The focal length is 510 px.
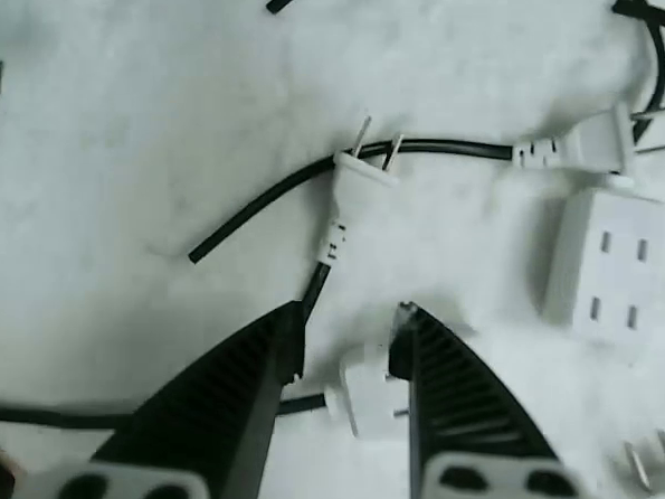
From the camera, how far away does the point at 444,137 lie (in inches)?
7.68

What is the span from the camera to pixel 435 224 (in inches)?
7.59

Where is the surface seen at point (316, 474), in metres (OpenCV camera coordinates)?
(-0.006, 0.084, 0.189)

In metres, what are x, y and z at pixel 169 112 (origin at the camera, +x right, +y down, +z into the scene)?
(-0.064, -0.054, 0.200)

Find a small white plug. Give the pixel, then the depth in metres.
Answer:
[368,397], 0.186 metres

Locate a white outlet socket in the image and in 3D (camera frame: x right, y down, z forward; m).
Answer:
(608, 255), at (0.093, 0.002, 0.173)

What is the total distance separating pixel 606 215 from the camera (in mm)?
174

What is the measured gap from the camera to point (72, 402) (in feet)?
0.634

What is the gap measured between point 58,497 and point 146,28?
18.4 cm

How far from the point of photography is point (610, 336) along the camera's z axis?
17.2 centimetres

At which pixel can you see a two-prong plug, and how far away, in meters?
(363, 171), 0.190 meters

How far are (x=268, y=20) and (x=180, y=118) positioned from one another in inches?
2.06

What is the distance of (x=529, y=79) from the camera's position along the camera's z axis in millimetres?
196

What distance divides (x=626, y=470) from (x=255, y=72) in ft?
0.666

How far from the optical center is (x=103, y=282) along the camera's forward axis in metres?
0.195

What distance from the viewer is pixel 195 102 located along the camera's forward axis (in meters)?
0.200

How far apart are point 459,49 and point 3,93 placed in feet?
0.596
